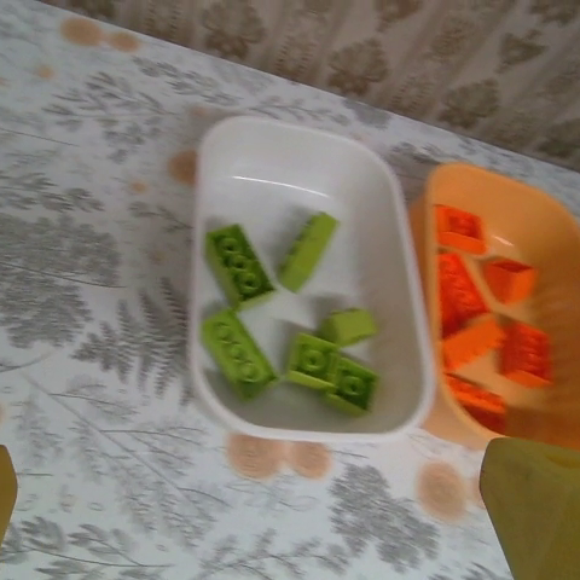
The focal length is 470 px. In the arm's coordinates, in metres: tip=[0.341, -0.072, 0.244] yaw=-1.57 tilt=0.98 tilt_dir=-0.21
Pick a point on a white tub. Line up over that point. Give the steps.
White tub: at (289, 175)
Where the gripper would land: (136, 517)
Offset right in the image ≈ 0.104 m
Offset up in the image ≈ 0.269 m
Image right, in the arm's axes = (cos(yaw), sin(yaw)) = (cos(-1.57), sin(-1.57)) = (0.001, -1.000)
Image up, in the arm's axes = (-sin(yaw), cos(yaw)) = (1.000, 0.001)
Move = offset right * image right + offset up * image up = 0.104 * (0.001, -1.000) + 0.269 * (1.000, 0.001) = (0.269, -0.104) m
Goal = tip + move = (0.341, -0.072) + (0.269, -0.104) = (0.610, -0.176) m
Distance to move = sqrt(0.269^2 + (-0.104)^2) = 0.288 m
Lined up before moving (within 0.02 m)? 0.288 >= 0.02, so no
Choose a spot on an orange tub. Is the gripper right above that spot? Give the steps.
Orange tub: at (573, 259)
Where the gripper would land: (136, 517)
Offset right in the image ≈ 0.360 m
Offset up in the image ≈ 0.206 m
Image right, in the arm's axes = (cos(yaw), sin(yaw)) = (cos(-1.57), sin(-1.57)) = (0.001, -1.000)
Image up, in the arm's axes = (-sin(yaw), cos(yaw)) = (1.000, 0.001)
Move = offset right * image right + offset up * image up = 0.360 * (0.001, -1.000) + 0.206 * (1.000, 0.001) = (0.206, -0.360) m
Goal = tip + move = (0.341, -0.072) + (0.206, -0.360) = (0.547, -0.432) m
Distance to move = sqrt(0.206^2 + (-0.360)^2) = 0.415 m
Lined up (within 0.02 m)? 0.415 >= 0.02, so no
